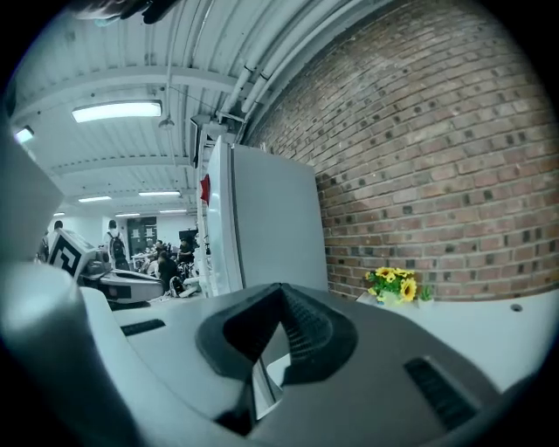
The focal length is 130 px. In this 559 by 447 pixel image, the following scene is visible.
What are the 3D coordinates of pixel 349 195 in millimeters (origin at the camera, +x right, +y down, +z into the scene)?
(368, -138, 646)

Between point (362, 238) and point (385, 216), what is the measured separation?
6.24 inches

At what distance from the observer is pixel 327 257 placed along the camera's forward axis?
2.566 ft

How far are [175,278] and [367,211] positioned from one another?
322.4 centimetres

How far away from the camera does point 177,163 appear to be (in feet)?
7.081

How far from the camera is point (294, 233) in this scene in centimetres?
59.8

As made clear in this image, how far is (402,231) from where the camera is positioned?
44.6 centimetres

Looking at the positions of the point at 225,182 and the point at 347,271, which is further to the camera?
the point at 347,271

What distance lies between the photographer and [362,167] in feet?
1.881

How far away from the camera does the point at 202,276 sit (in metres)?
1.431

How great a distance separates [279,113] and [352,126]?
851 mm

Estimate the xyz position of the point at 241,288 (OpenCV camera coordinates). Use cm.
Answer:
(-13.5, 23.5, 42.0)

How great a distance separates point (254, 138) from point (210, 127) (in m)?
0.589

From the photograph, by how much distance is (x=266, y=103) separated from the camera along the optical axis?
122.8cm

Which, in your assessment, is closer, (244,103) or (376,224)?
(376,224)

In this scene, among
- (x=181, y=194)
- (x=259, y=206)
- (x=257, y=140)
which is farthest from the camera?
(x=181, y=194)

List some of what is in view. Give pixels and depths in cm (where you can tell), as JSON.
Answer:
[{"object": "sunflowers", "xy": [396, 284], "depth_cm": 37.9}, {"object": "desk", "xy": [489, 323]}]

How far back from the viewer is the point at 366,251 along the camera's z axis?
1.919 feet
